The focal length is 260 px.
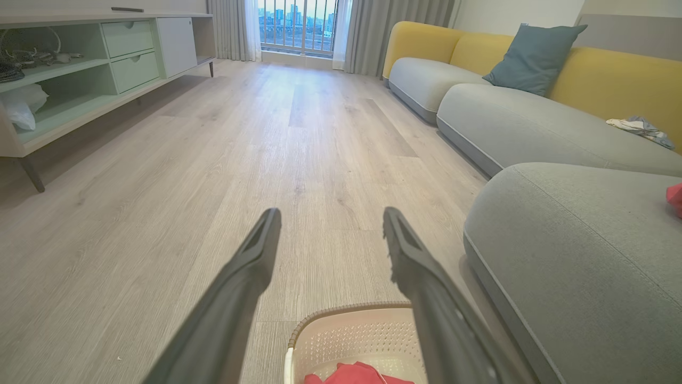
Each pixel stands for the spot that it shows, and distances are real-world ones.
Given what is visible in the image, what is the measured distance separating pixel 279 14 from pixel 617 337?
3981mm

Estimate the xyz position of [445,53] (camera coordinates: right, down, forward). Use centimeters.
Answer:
(110.7, -135.8, 268.5)

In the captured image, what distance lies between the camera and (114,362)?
461 mm

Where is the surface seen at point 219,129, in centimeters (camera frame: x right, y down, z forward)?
(-64.2, -29.2, 140.1)

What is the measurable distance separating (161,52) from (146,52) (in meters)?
0.112

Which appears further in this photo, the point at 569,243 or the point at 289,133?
the point at 289,133

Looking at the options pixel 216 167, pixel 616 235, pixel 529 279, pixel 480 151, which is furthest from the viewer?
pixel 480 151

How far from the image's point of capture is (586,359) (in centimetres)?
37.2

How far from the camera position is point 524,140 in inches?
41.79

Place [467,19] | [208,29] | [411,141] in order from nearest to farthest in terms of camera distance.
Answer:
[411,141], [208,29], [467,19]

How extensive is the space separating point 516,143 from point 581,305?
885 mm

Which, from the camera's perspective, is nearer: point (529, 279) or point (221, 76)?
point (529, 279)

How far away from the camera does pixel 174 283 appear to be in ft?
2.011

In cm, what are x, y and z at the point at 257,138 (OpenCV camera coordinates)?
(-42.0, -23.5, 135.5)

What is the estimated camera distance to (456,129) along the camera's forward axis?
1.547 meters

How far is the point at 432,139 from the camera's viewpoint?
1.684 meters

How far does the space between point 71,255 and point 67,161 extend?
57.9 cm

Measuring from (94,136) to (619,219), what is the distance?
5.877ft

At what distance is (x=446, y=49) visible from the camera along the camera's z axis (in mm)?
2663

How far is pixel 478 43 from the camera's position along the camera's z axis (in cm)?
226.6

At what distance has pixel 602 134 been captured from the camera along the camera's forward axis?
0.912 m

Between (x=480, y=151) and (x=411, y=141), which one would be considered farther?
(x=411, y=141)

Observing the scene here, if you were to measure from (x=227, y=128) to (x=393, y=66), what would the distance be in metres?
1.986
